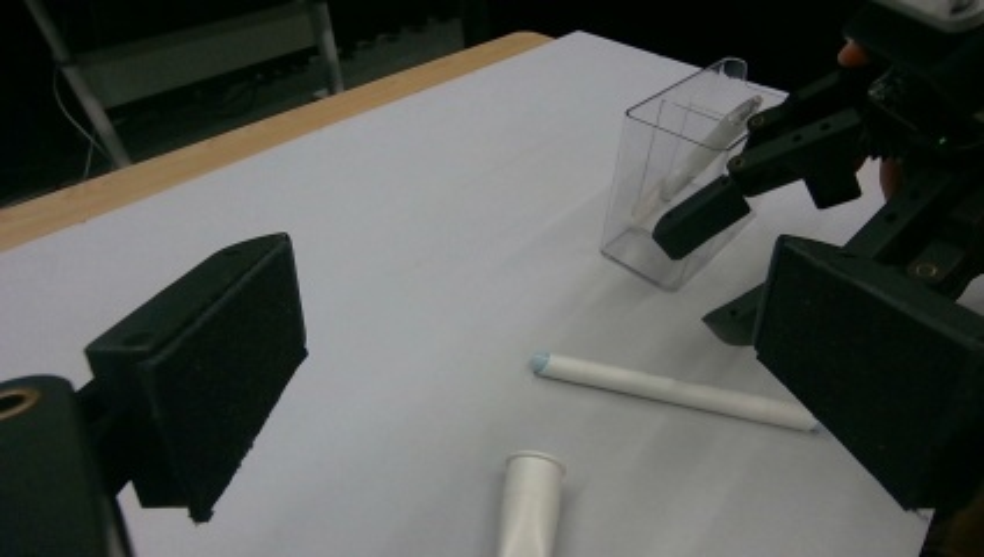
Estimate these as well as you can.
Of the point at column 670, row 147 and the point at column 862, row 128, the point at column 862, row 128 is higher.
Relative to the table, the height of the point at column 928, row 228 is 0.126 meters.
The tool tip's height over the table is 0.151 meters.
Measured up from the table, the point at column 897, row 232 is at 0.126 meters.
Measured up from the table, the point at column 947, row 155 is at 0.144 meters.
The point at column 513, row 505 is 0.022 meters above the table.
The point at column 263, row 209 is 0.000 meters above the table.
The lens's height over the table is 0.230 meters.
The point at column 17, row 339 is 0.000 meters above the table.
